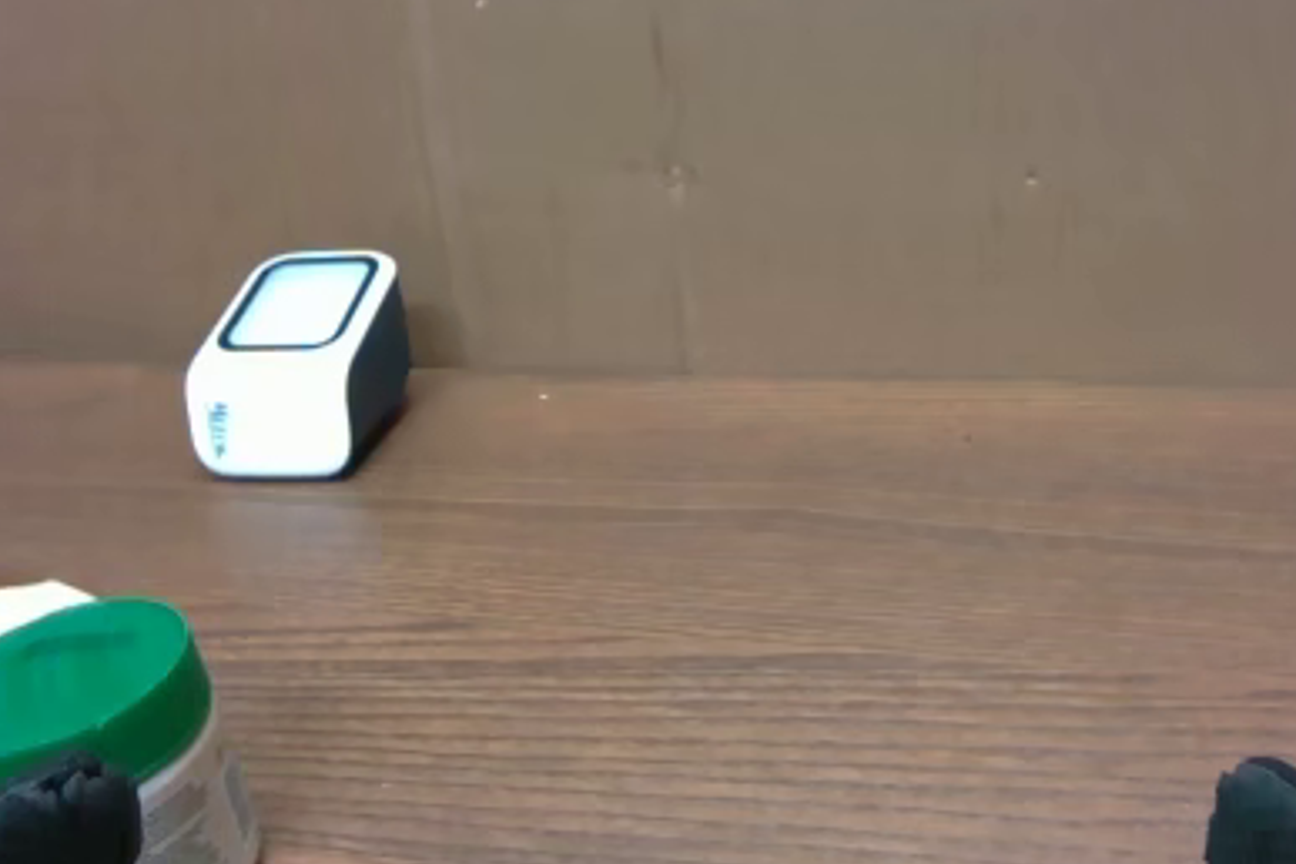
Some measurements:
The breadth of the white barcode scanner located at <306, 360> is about 11 cm.
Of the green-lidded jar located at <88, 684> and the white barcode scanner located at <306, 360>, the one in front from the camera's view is the green-lidded jar.
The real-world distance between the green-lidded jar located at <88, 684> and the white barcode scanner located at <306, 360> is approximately 29 cm.
